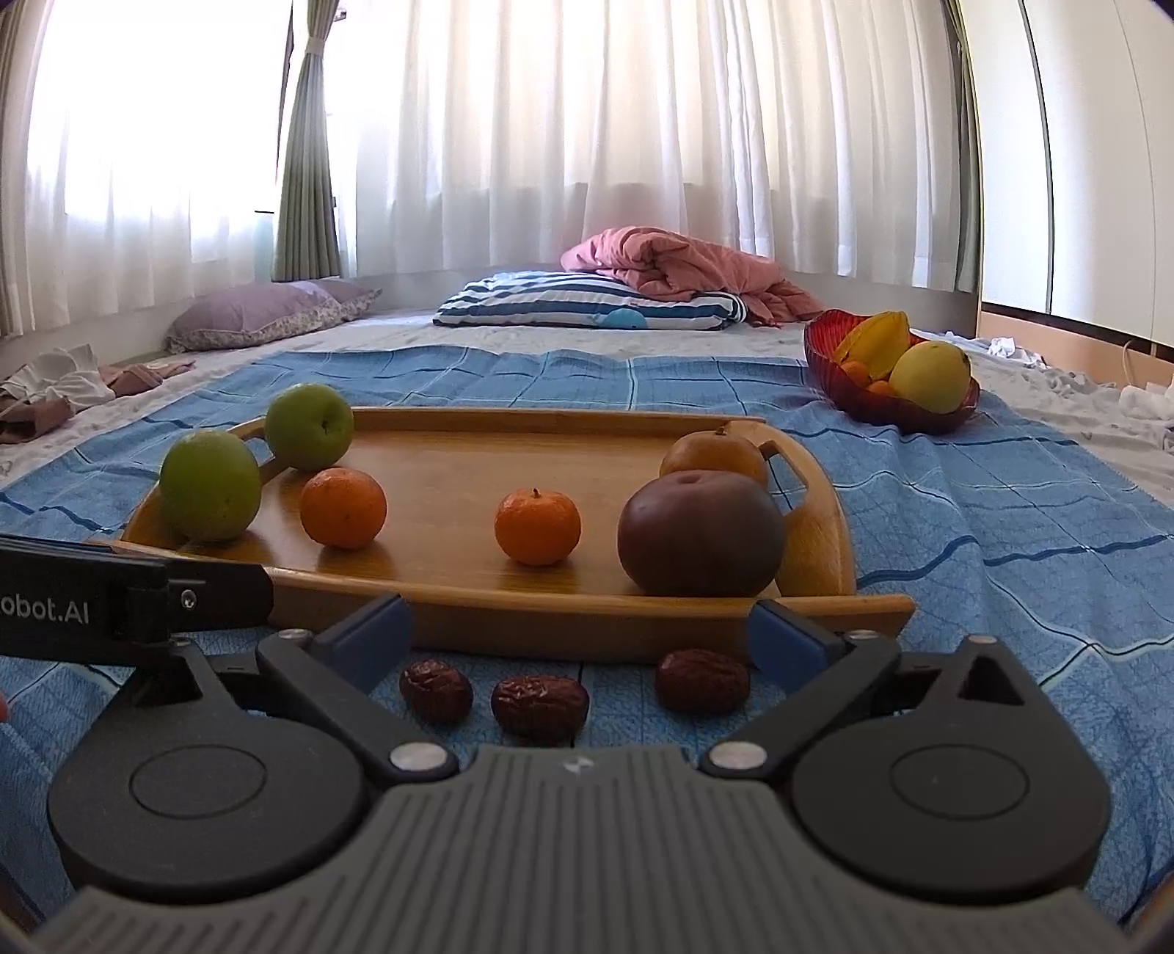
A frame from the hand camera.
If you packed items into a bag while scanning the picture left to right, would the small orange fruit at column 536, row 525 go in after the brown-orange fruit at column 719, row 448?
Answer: no
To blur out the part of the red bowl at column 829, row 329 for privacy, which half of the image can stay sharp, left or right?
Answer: left
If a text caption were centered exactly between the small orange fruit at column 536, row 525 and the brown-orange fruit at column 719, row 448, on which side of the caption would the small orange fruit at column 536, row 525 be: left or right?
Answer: left
